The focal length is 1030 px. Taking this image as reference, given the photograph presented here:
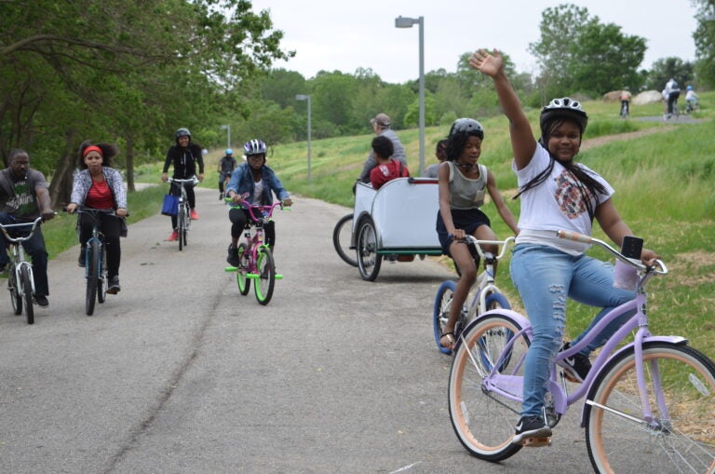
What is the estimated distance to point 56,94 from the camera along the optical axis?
99.4ft

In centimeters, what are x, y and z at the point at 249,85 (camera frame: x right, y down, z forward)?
(-337, -476, 3244)

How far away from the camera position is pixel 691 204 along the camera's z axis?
16.8 m

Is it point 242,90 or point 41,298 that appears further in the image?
point 242,90

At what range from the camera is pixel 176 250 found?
1709cm

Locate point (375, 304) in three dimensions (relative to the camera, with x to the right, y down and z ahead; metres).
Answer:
(0.19, 0.71, 10.88)

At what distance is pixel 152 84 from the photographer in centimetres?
3023

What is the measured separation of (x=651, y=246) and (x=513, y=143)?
8.94 meters

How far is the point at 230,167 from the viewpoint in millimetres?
31594

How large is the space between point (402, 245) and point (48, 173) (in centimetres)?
3380

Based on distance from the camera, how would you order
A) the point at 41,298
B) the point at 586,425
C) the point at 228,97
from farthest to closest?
the point at 228,97 → the point at 41,298 → the point at 586,425

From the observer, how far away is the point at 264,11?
24.0 meters

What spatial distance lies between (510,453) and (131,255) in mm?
12430

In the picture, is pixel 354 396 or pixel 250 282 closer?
pixel 354 396

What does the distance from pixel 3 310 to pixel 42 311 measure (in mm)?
491

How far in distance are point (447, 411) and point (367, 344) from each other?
7.61 ft

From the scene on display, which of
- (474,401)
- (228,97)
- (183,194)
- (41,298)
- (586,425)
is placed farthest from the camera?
(228,97)

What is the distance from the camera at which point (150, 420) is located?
604 centimetres

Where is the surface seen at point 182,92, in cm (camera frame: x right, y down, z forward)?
(-517, -427, 3061)

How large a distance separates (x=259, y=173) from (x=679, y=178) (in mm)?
12290

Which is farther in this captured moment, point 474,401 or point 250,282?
point 250,282

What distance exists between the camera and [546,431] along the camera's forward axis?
4680 mm

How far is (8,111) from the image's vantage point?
36.1m
